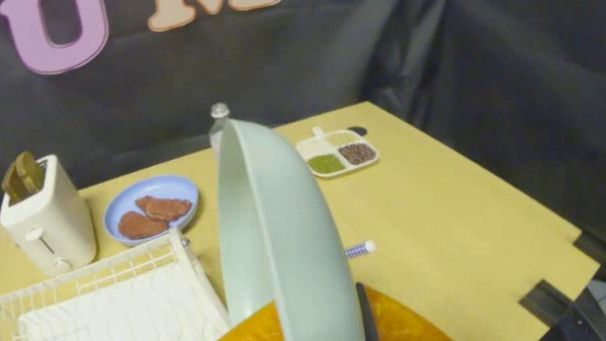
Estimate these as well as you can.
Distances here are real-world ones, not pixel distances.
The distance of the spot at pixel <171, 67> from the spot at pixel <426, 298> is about 810 millimetres.
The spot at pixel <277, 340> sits 94 millimetres from the camera.
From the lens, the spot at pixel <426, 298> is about 390 millimetres away.
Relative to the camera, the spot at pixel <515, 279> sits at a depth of 377 millimetres.
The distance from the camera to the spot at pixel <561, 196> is 846 millimetres.
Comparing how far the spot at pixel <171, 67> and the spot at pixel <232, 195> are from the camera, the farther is the spot at pixel <171, 67>.
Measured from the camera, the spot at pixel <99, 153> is 797 millimetres away.
